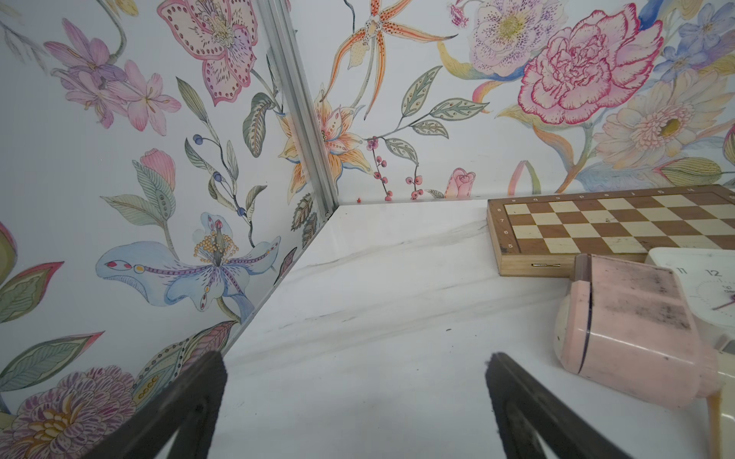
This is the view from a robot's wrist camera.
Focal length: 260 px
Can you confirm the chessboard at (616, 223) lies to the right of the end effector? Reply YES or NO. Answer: YES
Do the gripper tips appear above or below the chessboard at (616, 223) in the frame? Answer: Below
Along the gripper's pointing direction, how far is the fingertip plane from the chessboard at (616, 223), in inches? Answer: About 7.3 in
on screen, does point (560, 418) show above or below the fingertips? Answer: Below
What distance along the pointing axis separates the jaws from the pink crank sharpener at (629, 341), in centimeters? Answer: About 5.3 cm
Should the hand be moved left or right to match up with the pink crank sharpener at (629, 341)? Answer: Right
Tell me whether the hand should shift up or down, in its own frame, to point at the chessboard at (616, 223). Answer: Down
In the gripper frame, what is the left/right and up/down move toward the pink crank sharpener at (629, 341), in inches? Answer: Right: 6.7 in; down: 2.0 in
